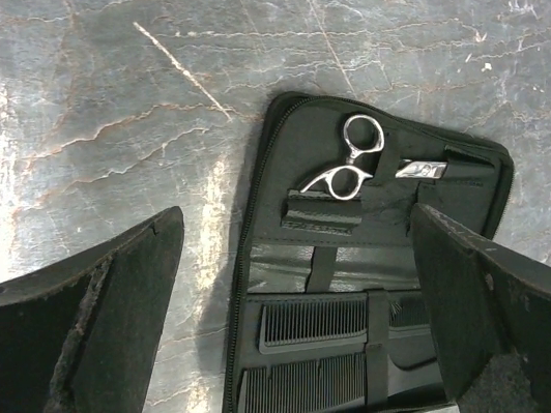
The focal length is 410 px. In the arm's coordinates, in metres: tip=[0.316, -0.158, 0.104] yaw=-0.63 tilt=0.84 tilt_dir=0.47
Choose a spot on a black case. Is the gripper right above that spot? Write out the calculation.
Black case: pixel (330, 335)
Where the gripper would land: (222, 176)
Gap right in the image ~ 0.065 m
Gap up in the image ~ -0.111 m
Image right, in the arm's axes = (cos(yaw), sin(yaw)) = (cos(-0.63), sin(-0.63)) = (0.808, -0.589)
Image up, in the arm's axes = (-sin(yaw), cos(yaw)) = (0.589, 0.808)
Move = gap right * image right + gap up * image up = 0.065 * (0.808, -0.589) + (-0.111) * (0.589, 0.808) = (-0.013, -0.128) m
Goal = tip + move = (0.316, -0.158) + (-0.013, -0.128) = (0.303, -0.286) m
Distance to move = sqrt((-0.013)**2 + (-0.128)**2) = 0.129 m
Lined up (within 0.02 m)? 0.129 >= 0.02, so no
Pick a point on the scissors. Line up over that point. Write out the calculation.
Scissors: pixel (411, 169)
Where the gripper would land: (222, 176)
Gap right in the image ~ 0.130 m
Gap up in the image ~ -0.005 m
Image right, in the arm's axes = (cos(yaw), sin(yaw)) = (cos(-0.63), sin(-0.63)) = (0.808, -0.589)
Image up, in the arm's axes = (-sin(yaw), cos(yaw)) = (0.589, 0.808)
Move = gap right * image right + gap up * image up = 0.130 * (0.808, -0.589) + (-0.005) * (0.589, 0.808) = (0.102, -0.081) m
Goal = tip + move = (0.316, -0.158) + (0.102, -0.081) = (0.418, -0.239) m
Distance to move = sqrt(0.102**2 + (-0.081)**2) = 0.130 m
Lined up to begin with (within 0.02 m)? 0.130 >= 0.02, so no
